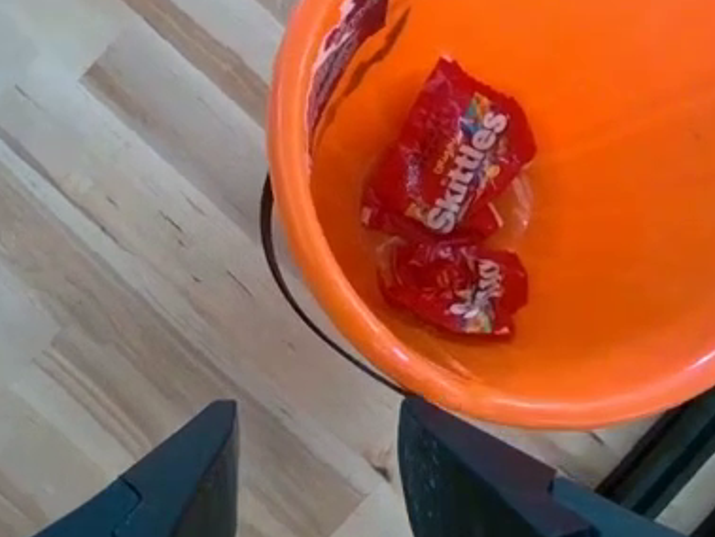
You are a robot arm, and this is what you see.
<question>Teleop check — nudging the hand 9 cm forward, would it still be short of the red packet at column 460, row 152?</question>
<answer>Yes</answer>
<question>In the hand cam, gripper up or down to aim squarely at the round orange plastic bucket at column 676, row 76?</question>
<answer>up</answer>
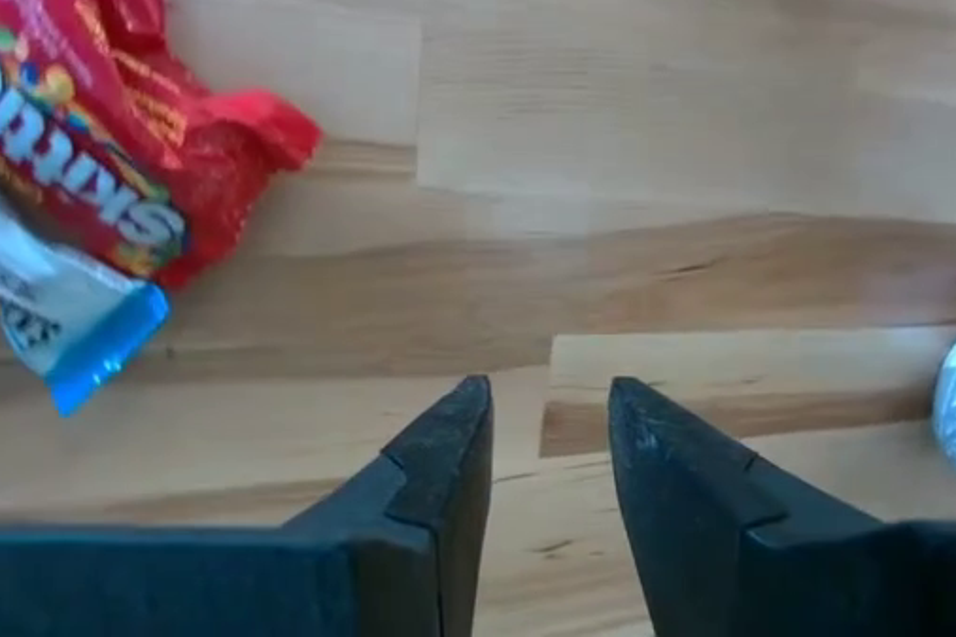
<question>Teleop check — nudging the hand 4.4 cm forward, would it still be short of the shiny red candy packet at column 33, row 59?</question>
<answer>No</answer>
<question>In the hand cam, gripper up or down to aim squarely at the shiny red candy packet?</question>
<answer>up</answer>
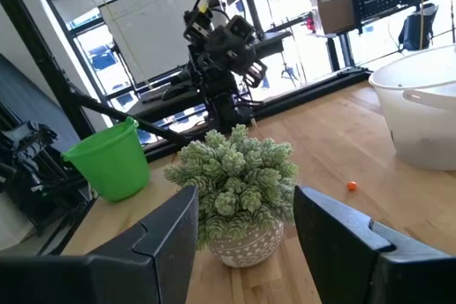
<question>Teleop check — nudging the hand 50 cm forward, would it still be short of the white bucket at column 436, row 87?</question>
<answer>No</answer>
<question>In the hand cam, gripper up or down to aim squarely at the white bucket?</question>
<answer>up</answer>
